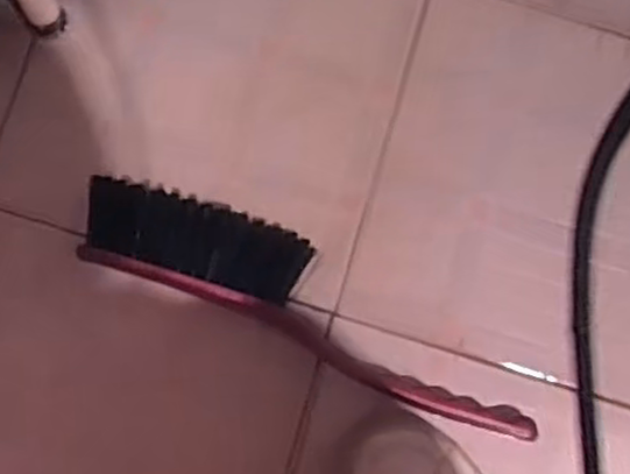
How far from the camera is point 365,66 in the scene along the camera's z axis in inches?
27.58

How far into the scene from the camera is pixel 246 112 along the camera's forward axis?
27.36 inches

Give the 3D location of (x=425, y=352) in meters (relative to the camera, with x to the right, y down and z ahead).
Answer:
(0.086, 0.090, 0.676)

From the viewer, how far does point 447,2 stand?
2.366ft

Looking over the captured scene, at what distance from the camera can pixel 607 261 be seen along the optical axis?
759mm

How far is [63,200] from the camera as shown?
2.197ft

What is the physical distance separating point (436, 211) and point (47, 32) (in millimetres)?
348

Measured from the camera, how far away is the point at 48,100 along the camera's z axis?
683mm

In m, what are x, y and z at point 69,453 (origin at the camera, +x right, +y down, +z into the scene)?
(-0.193, 0.170, 0.666)

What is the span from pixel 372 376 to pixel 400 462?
0.065 m

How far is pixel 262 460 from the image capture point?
657 mm

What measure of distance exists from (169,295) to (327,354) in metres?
0.132

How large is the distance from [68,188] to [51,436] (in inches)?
7.70

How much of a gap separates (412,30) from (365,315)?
240 mm

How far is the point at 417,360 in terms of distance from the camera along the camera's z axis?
68.0 centimetres

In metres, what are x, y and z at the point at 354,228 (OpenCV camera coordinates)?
(0.032, -0.007, 0.685)

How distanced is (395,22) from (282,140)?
0.139 metres

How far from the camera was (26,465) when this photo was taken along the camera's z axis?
2.167ft
